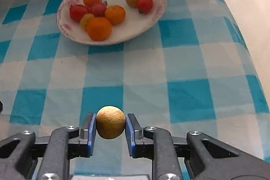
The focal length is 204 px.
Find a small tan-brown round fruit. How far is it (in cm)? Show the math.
Position in the image: (110, 122)
Edges: (110, 106), (110, 139)
Size in pixels = 139 - 106 = 33 px
Physical size ~ 2.3 cm
Depth = focal length * physical size / size in pixels = 204 * 2.3 / 33 = 14.2 cm
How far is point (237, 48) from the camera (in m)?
0.259
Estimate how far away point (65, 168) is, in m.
0.064
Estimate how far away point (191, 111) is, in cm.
22.9
